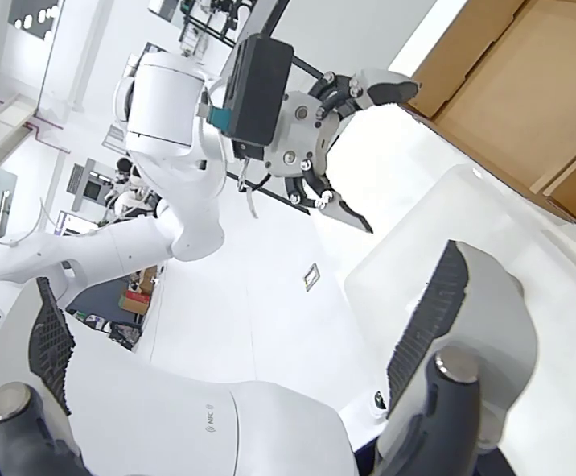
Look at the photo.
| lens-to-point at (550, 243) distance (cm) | 39.9 |
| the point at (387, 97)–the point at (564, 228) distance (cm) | 22.9 |
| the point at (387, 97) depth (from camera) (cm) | 32.7 |
